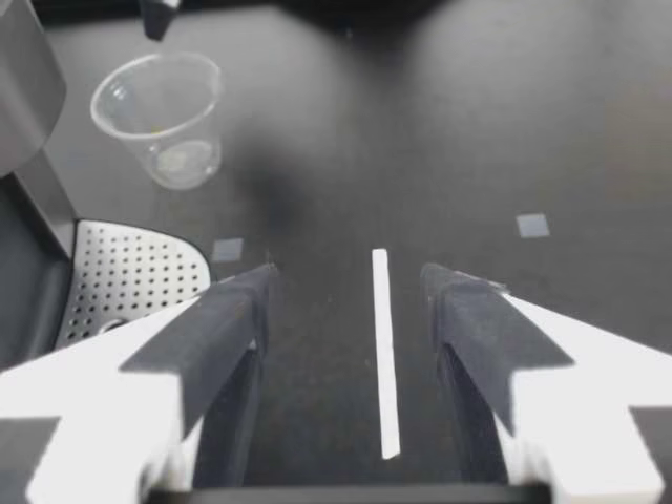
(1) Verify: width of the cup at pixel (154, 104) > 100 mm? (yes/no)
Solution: no
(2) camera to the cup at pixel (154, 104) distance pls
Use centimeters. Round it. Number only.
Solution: 50
